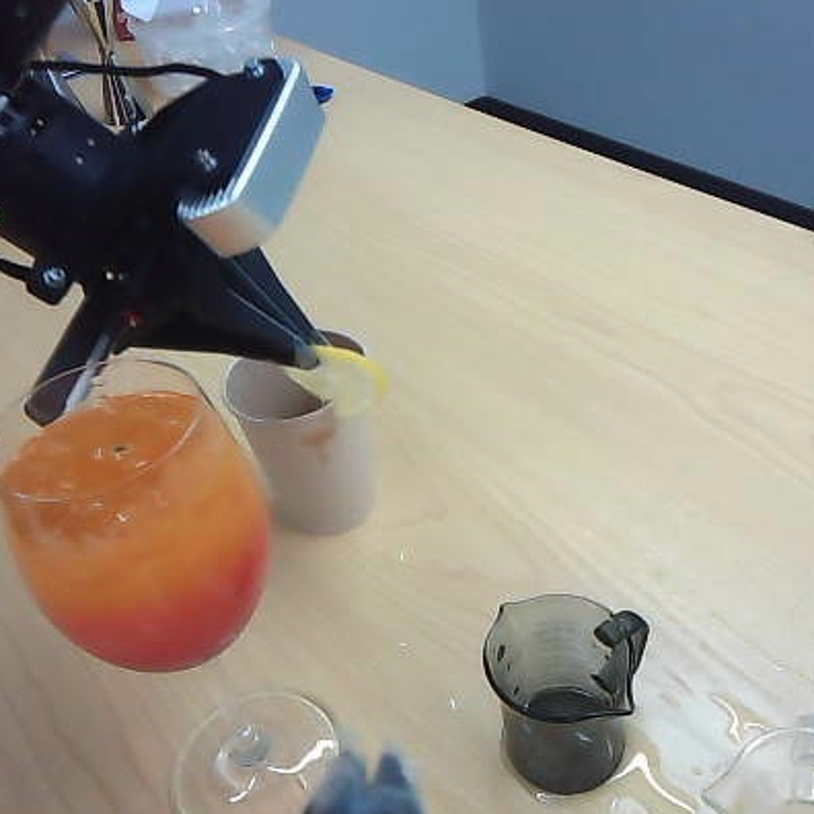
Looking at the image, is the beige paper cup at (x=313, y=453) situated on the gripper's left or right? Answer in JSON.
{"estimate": "left"}
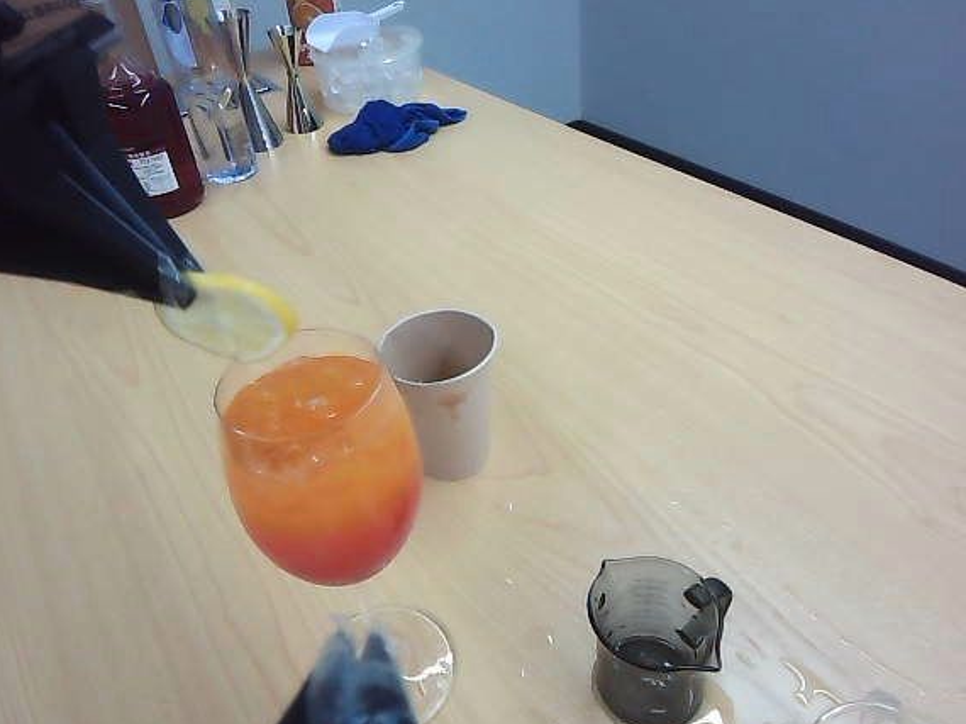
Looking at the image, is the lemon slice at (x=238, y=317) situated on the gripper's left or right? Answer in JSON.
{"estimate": "left"}
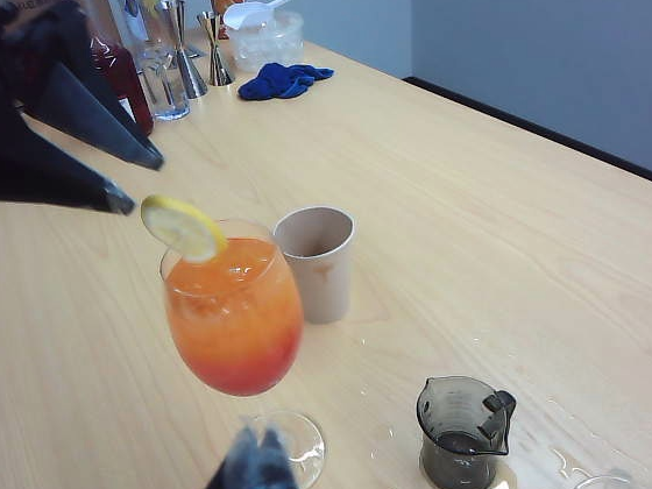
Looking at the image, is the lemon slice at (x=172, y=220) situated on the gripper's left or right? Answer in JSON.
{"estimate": "left"}
